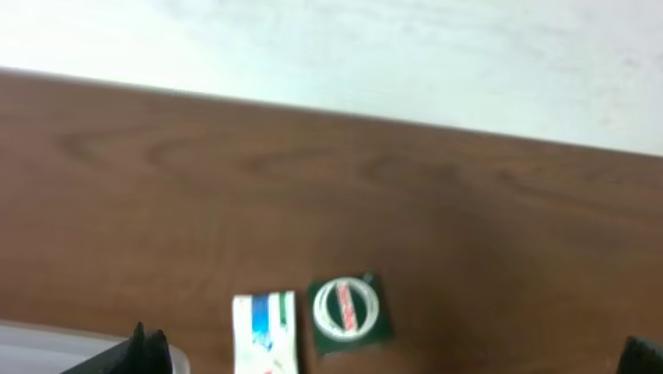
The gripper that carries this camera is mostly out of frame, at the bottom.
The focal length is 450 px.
### How far do the arm's fingertips sit from the container at pixel (9,355) in millimeters? Tell me briefly.
approx 418 mm

